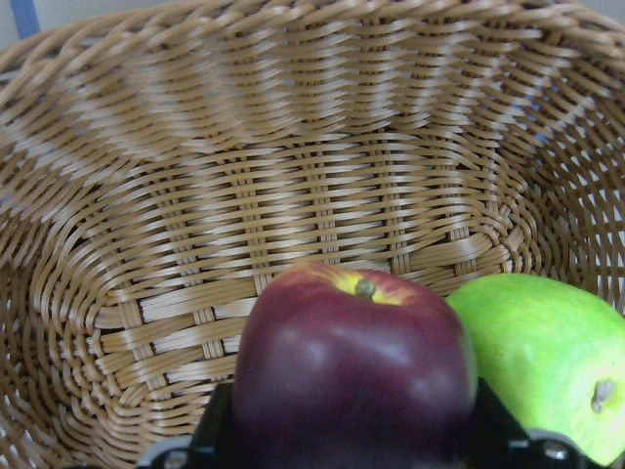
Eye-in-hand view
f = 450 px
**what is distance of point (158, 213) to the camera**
approx. 7.8 inches

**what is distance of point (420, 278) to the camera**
approx. 8.5 inches

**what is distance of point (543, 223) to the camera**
approx. 8.9 inches

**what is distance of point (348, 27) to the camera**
approx. 6.2 inches

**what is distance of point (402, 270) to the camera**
approx. 8.4 inches

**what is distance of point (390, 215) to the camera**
approx. 8.3 inches

